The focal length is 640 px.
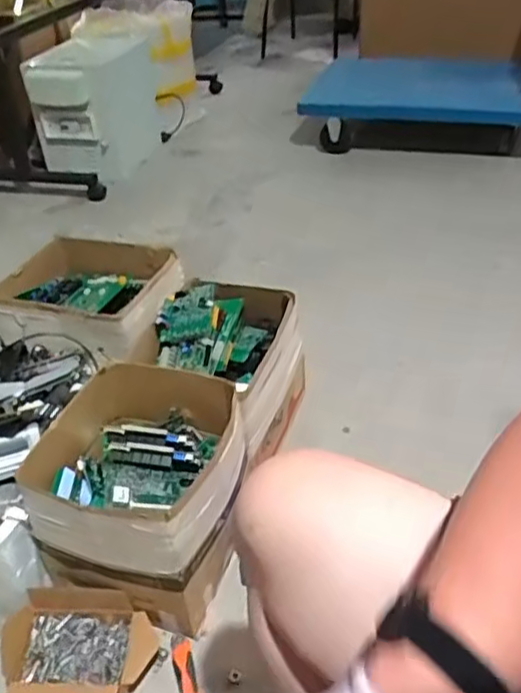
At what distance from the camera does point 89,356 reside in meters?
1.11

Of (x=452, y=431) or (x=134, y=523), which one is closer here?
(x=134, y=523)

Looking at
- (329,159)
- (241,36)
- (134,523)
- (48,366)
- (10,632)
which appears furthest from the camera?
(241,36)

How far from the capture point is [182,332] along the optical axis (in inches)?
44.42

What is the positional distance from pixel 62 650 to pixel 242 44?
2267mm

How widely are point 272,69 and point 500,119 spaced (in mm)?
1055

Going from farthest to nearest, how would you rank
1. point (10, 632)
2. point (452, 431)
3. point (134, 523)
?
point (452, 431) → point (10, 632) → point (134, 523)

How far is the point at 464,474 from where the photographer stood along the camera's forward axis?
1225 millimetres

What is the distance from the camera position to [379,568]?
506mm

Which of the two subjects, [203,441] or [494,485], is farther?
[203,441]

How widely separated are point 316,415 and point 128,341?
40.4cm

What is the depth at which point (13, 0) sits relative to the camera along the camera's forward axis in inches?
83.03

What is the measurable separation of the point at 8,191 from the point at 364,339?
126.4 cm

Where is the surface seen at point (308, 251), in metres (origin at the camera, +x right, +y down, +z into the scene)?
(0.124, -0.248, 1.684)

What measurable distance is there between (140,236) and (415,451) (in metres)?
1.26

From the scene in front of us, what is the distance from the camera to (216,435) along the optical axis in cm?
106.0

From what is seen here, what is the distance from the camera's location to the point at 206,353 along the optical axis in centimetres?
111.1

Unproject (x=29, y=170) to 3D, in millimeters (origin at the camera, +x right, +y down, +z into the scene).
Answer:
(-797, -608, 2196)

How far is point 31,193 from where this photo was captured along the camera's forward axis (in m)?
2.10

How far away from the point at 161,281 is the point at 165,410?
0.864 ft

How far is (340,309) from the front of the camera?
5.742 ft

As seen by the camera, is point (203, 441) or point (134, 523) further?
point (203, 441)

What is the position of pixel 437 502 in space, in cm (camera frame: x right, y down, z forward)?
(14.7, 13.0, 54.1)
